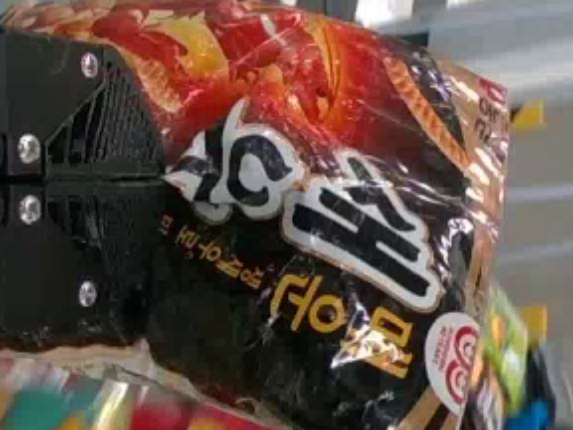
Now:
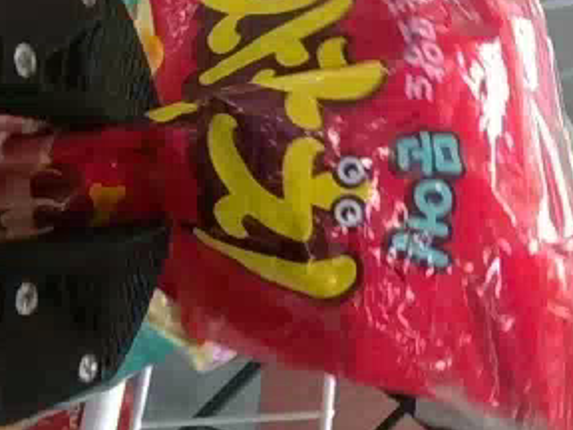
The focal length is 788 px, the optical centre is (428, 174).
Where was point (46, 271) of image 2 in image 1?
on the gripper
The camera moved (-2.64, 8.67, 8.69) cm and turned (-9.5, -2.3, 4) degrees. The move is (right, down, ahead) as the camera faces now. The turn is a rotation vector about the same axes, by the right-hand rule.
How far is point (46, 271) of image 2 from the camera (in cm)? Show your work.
Match in image 1: it moves with the camera, so can't triangulate
Depth ≈ 13.6 cm
